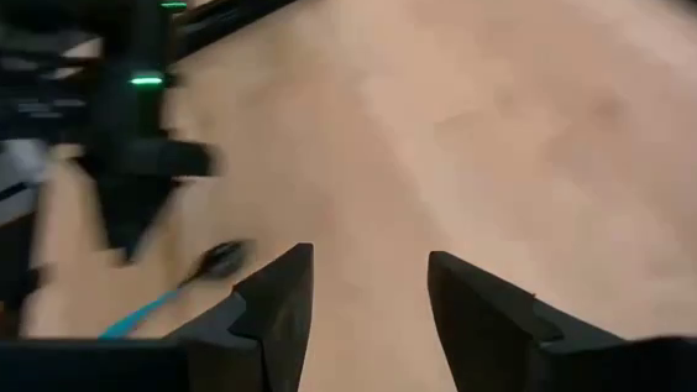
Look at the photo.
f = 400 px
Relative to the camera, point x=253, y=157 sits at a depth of 43.3 cm.
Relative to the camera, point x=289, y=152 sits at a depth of 42.1 cm.
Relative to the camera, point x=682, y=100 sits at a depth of 32.7 cm.
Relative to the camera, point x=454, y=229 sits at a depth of 32.9 cm.
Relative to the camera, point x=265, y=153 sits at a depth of 43.0 cm.
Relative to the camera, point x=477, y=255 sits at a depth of 31.3 cm.
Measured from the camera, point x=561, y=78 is 37.0 cm away.
